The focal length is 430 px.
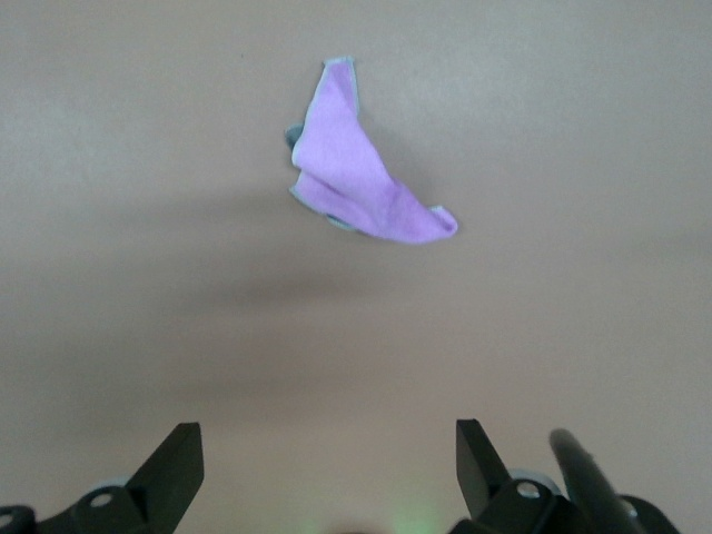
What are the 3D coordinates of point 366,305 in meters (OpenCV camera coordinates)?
(0.010, 0.046, 0.541)

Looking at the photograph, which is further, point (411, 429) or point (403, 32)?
point (411, 429)

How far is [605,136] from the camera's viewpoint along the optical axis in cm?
47.6

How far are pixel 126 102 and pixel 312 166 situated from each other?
0.223 meters

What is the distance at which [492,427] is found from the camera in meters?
0.589

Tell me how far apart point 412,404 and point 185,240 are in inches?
14.22

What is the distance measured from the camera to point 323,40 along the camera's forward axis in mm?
456

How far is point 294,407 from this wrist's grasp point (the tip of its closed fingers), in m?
0.447

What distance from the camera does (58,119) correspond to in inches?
18.98

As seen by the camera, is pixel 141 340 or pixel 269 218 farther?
pixel 141 340

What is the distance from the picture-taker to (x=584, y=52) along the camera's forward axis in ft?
1.482

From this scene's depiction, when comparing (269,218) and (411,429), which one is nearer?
(269,218)

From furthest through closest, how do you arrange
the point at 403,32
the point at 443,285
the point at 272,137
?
the point at 443,285 > the point at 272,137 > the point at 403,32

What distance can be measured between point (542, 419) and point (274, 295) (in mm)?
399

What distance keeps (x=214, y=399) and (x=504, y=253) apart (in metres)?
0.426

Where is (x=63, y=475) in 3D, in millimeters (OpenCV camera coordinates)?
(-430, 302, 623)

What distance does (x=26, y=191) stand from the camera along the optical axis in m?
0.506

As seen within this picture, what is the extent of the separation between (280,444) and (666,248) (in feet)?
1.829

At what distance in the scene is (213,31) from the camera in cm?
45.4

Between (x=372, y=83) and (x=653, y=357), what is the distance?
0.493 meters

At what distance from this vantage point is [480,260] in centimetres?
52.2

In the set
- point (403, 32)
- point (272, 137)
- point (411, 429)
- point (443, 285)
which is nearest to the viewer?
point (403, 32)

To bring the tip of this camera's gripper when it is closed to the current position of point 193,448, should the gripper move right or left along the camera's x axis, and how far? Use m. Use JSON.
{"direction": "left", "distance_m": 0.044}

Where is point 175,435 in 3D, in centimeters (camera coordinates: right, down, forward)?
(-5.8, 5.3, 13.6)

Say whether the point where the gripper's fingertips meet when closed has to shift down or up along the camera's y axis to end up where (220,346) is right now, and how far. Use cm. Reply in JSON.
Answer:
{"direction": "down", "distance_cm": 4.2}

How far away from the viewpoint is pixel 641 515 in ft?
0.302

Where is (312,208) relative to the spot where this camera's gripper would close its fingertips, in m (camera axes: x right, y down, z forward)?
(-0.044, -0.130, 0.341)
